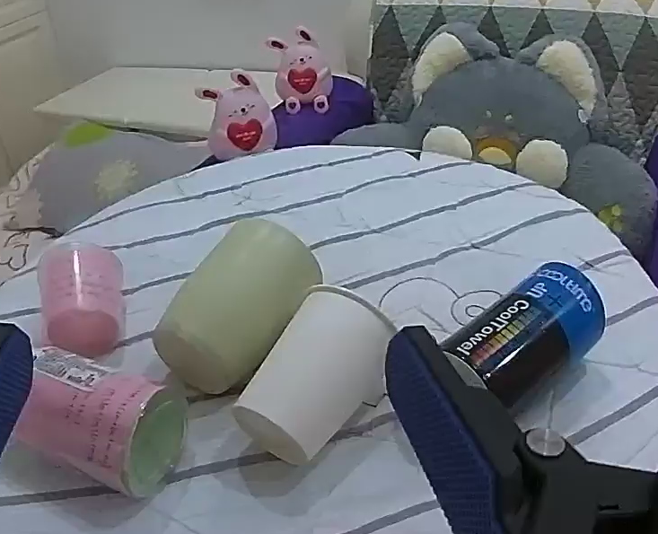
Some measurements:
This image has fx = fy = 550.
Between point [569, 337] and point [92, 126], which is nearer the lens?
Answer:
Point [569, 337].
Between point [234, 19] and point [376, 127], which is nearer the lens?
Answer:
Point [376, 127].
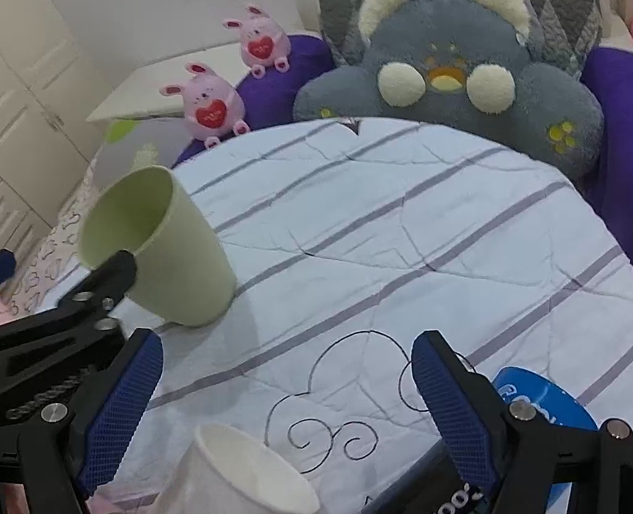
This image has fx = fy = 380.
Between point [357, 60] and point [527, 114], which is nearer the lens?
Answer:
Point [527, 114].
Between point [256, 184] and point [463, 212], which is nearer the lens?
Answer:
Point [463, 212].
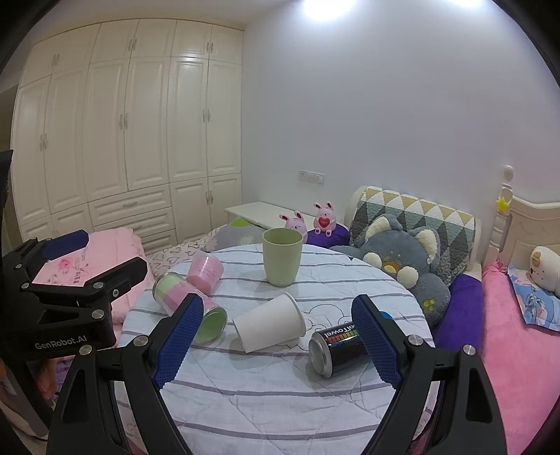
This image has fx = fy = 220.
Between point [148, 241] and point [339, 201], which is nearer the lens?
Answer:
Point [339, 201].
Between point [121, 256] and point [291, 241], which is nearer the lens?
Answer:
Point [291, 241].
